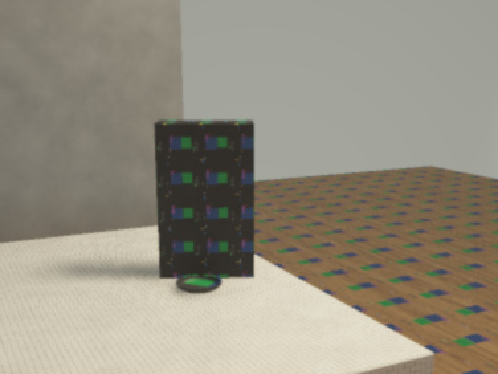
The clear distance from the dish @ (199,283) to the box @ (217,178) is 1.4 cm.
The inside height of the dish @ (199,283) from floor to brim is 0.9 cm.
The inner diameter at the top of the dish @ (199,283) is 6.7 cm.
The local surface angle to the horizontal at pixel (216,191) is 90 degrees.
